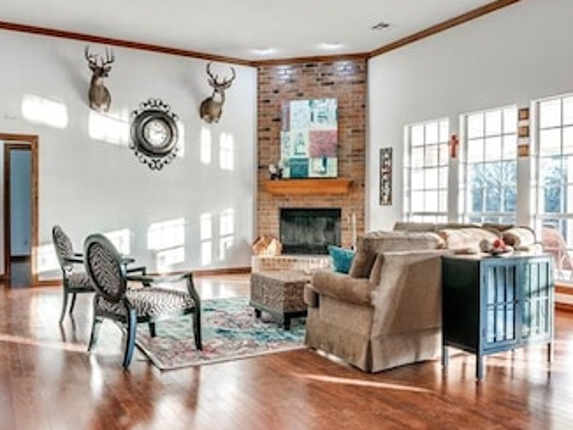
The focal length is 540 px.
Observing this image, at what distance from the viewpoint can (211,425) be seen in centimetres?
279

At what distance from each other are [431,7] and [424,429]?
537 cm

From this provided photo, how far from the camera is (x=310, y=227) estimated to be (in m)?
8.75

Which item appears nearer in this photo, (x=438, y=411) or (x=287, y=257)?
(x=438, y=411)

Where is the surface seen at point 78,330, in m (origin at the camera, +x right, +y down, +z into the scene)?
(-1.84, 1.02, 4.86)

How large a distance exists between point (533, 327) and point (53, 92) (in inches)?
258

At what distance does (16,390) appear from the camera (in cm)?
330

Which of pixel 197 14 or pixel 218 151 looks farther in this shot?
pixel 218 151

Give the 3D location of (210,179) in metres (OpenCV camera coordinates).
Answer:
(-1.19, -0.56, 8.58)

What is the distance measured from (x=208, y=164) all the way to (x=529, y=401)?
634cm

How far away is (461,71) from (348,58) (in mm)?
2195

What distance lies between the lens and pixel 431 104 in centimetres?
737

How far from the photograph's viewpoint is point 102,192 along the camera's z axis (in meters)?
7.74

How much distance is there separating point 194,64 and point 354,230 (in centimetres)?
359

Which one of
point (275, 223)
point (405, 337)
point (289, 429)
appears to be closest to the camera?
point (289, 429)

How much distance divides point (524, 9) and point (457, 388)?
15.3 feet

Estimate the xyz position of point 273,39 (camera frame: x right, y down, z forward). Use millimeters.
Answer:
(-180, -2522, 7769)

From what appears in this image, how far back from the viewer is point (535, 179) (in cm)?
603

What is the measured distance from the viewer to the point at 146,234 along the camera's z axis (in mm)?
8062

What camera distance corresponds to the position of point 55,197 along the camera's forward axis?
742cm

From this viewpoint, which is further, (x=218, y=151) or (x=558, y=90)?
(x=218, y=151)

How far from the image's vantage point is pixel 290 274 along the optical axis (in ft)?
16.6

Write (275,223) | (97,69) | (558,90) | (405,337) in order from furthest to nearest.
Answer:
(275,223) → (97,69) → (558,90) → (405,337)
